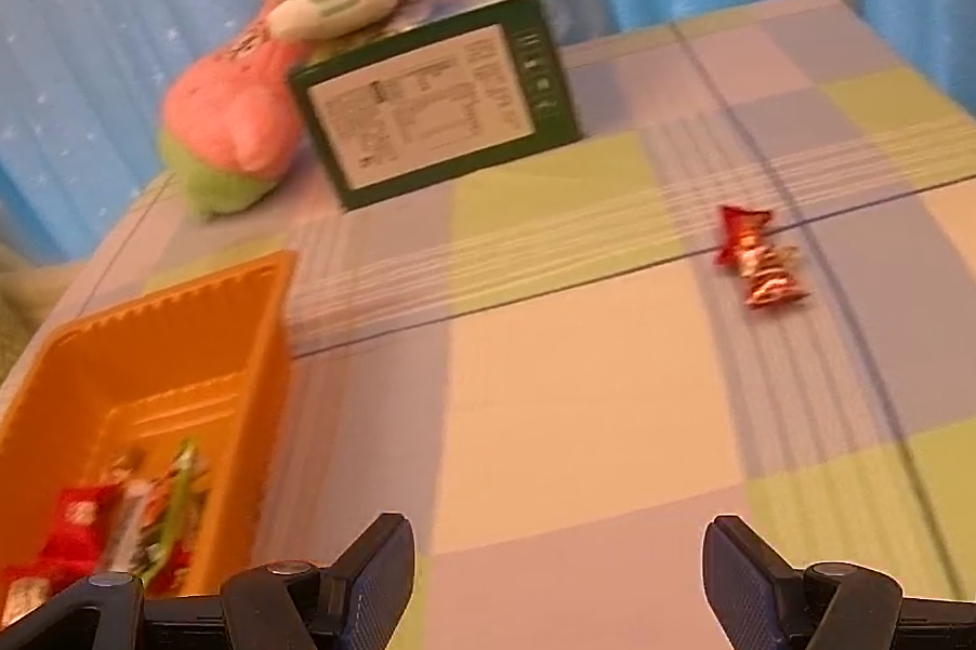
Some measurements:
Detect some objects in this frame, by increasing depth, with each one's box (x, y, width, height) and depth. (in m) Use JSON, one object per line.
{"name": "red candy wrapper", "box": [2, 485, 118, 110], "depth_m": 0.405}
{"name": "red candy wrapper", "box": [715, 205, 92, 103], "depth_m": 0.424}
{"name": "pink green plush toy", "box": [158, 11, 149, 205], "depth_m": 0.639}

